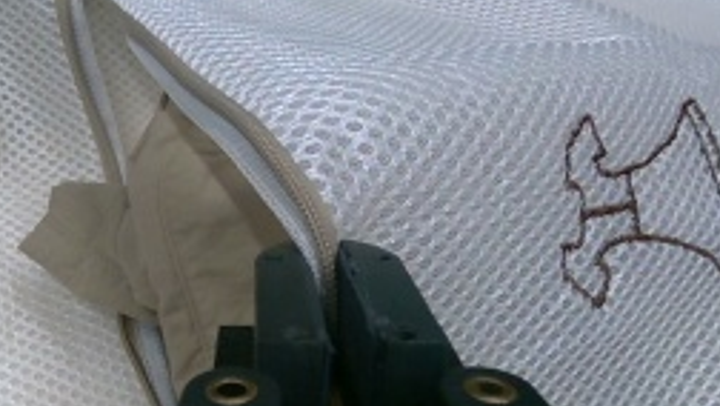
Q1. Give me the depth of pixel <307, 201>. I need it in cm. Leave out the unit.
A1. 11.9

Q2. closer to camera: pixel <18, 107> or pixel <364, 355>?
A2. pixel <364, 355>

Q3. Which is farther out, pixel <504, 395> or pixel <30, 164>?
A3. pixel <30, 164>

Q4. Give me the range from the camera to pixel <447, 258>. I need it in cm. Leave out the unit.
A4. 16.5

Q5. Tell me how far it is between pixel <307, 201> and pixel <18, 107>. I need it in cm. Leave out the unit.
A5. 13.9

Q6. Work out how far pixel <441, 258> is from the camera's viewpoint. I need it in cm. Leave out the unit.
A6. 16.4

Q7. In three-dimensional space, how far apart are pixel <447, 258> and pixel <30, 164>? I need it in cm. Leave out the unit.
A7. 14.2

